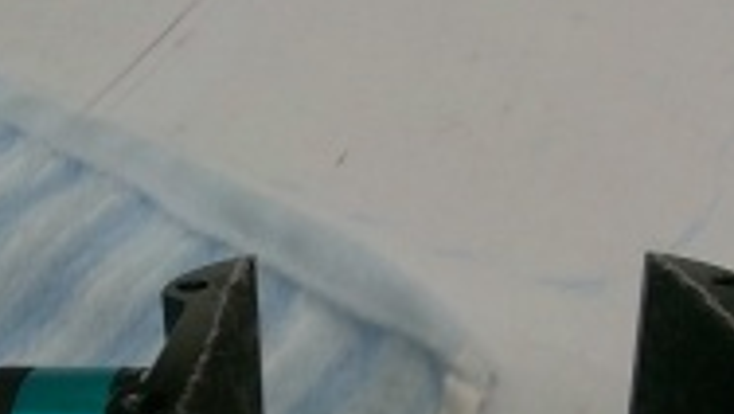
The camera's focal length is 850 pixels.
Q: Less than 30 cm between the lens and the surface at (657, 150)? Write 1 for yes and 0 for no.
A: 1
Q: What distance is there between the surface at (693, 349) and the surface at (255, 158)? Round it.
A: 0.12 m
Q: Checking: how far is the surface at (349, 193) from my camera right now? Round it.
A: 0.18 m
